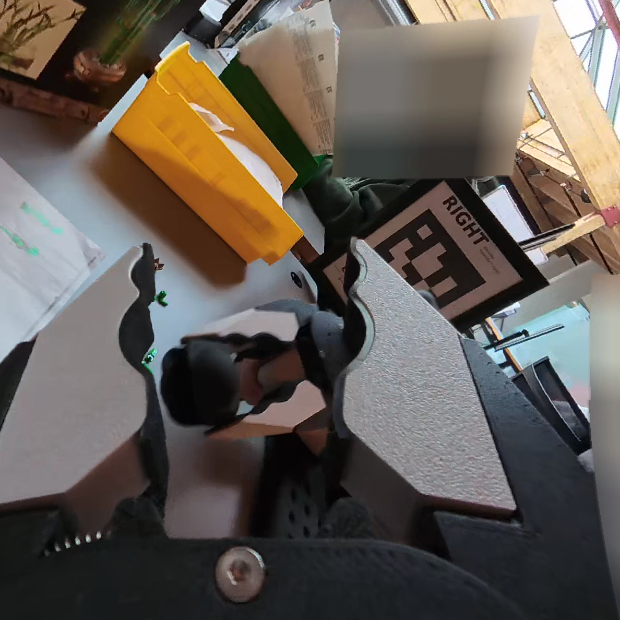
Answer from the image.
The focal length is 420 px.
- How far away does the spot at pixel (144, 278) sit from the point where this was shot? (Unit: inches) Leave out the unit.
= 4
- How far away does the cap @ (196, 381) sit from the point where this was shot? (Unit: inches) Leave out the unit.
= 9
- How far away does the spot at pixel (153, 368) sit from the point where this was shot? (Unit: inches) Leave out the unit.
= 14
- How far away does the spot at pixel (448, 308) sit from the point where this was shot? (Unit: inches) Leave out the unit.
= 30
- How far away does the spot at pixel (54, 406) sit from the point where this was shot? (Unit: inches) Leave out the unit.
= 3
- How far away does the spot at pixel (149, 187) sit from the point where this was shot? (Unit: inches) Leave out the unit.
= 20
